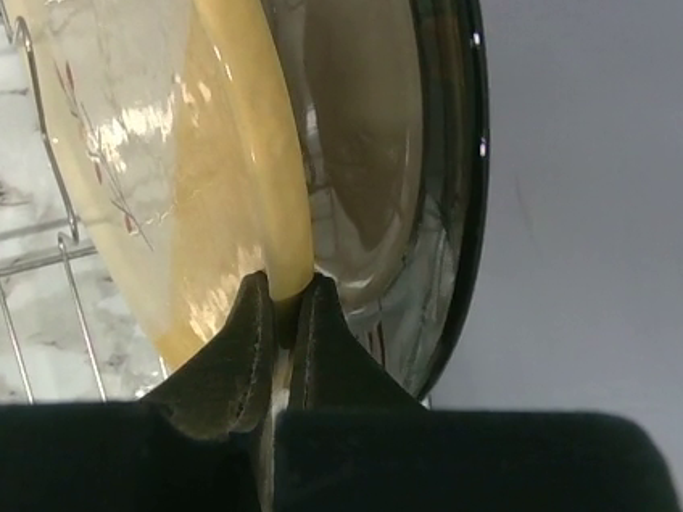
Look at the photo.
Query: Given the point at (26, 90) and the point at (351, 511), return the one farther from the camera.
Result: The point at (26, 90)
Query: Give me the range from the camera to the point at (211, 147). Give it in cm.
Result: Around 16.3 centimeters
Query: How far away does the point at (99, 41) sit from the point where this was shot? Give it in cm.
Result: Around 19.0 centimeters
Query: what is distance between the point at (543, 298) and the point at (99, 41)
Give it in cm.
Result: Around 21.2 centimeters
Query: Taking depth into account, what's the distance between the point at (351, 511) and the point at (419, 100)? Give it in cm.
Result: Around 10.3 centimeters
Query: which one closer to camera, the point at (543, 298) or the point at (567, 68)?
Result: The point at (567, 68)
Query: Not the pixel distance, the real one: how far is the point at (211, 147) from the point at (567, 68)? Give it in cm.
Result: Around 14.9 centimeters
